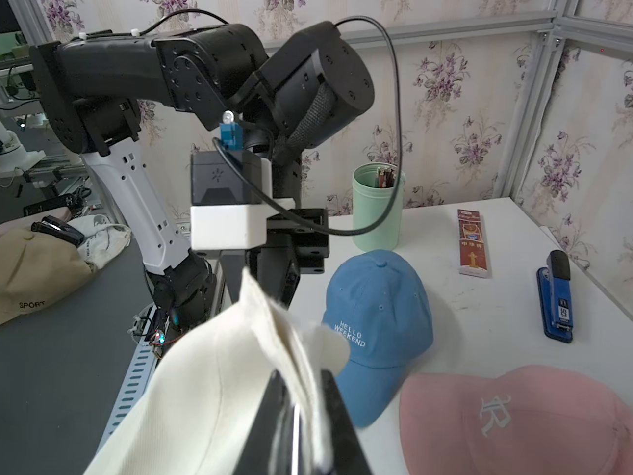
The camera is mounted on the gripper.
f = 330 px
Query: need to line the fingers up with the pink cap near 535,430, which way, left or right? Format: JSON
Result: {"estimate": "right"}
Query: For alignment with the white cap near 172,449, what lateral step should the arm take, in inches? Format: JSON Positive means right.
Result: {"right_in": -1.8}
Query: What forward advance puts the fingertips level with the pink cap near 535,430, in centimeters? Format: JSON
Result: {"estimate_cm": 15.1}
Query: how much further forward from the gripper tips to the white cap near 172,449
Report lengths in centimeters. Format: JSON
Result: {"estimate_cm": 0.8}
